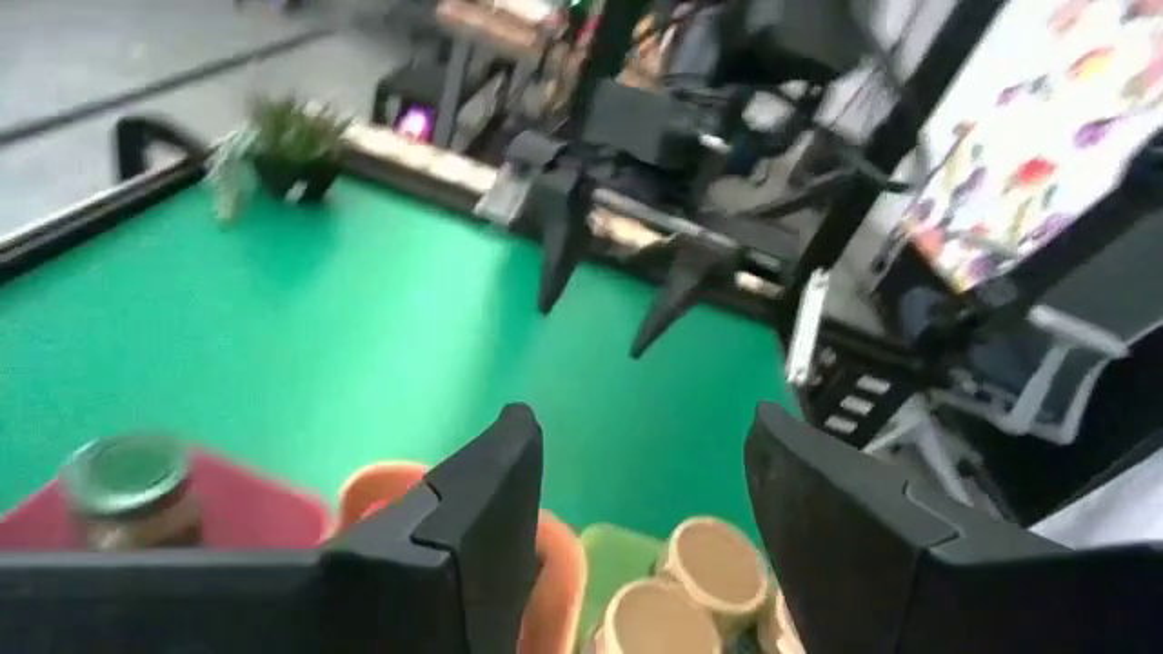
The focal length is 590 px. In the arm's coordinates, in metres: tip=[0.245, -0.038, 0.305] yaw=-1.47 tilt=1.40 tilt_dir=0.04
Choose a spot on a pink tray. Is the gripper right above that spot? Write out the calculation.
Pink tray: at (260, 516)
Going straight down, the gripper lands: below the picture
Offset right in the picture ≈ -0.117 m
Offset up in the picture ≈ 0.147 m
Picture right, in the arm's axes = (cos(yaw), sin(yaw)) = (cos(-1.47), sin(-1.47)) = (0.101, -0.995)
Picture up, in the arm's axes = (-sin(yaw), cos(yaw)) = (0.995, 0.101)
Move = offset right × picture right + offset up × picture up = -0.117 × (0.101, -0.995) + 0.147 × (0.995, 0.101) = (0.134, 0.131) m
New position = tip + move = (0.245, -0.038) + (0.134, 0.131) = (0.379, 0.093) m
Distance to move = √(0.134² + 0.131²) = 0.187 m
Lined up (within 0.02 m)? 0.187 ≥ 0.02, so no
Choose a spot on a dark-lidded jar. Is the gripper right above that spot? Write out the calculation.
Dark-lidded jar: at (128, 473)
Going straight down, the gripper lands: below the picture
Offset right in the picture ≈ -0.159 m
Offset up in the picture ≈ 0.104 m
Picture right, in the arm's axes = (cos(yaw), sin(yaw)) = (cos(-1.47), sin(-1.47)) = (0.101, -0.995)
Picture up, in the arm's axes = (-sin(yaw), cos(yaw)) = (0.995, 0.101)
Move = offset right × picture right + offset up × picture up = -0.159 × (0.101, -0.995) + 0.104 × (0.995, 0.101) = (0.087, 0.169) m
New position = tip + move = (0.245, -0.038) + (0.087, 0.169) = (0.332, 0.131) m
Distance to move = √(0.087² + 0.169²) = 0.190 m
Lined up (within 0.02 m)? 0.190 ≥ 0.02, so no
